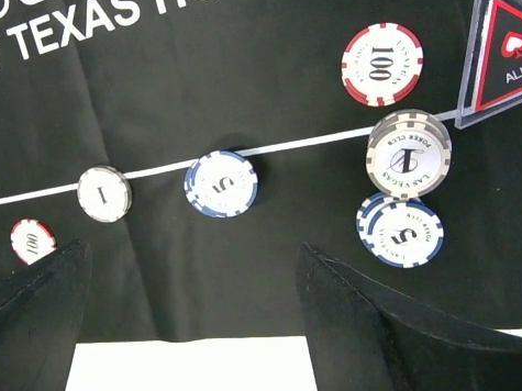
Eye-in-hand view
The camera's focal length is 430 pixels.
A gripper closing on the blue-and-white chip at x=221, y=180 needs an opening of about 4.5cm.
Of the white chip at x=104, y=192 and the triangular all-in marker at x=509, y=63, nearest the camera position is the triangular all-in marker.
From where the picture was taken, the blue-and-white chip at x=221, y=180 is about 25.4cm away.
